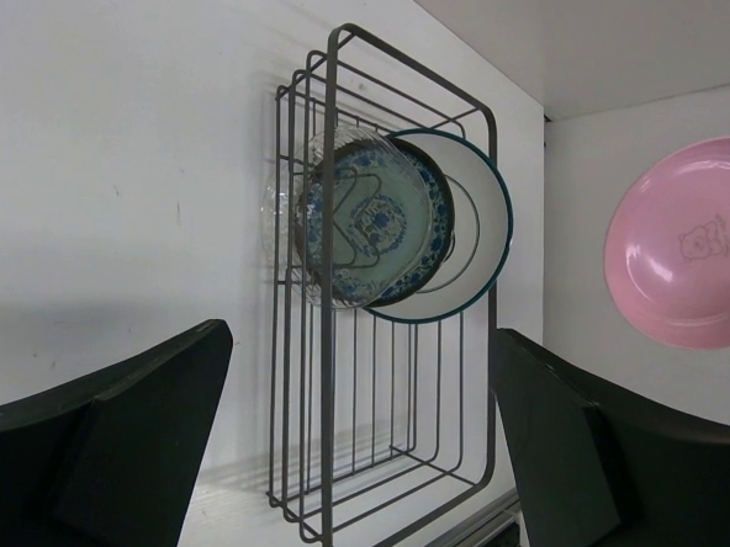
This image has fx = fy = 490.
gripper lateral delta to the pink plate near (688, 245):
Right: 0.296 m
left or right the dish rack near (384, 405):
Right
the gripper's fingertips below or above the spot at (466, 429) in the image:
Above
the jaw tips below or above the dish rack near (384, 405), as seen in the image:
Above
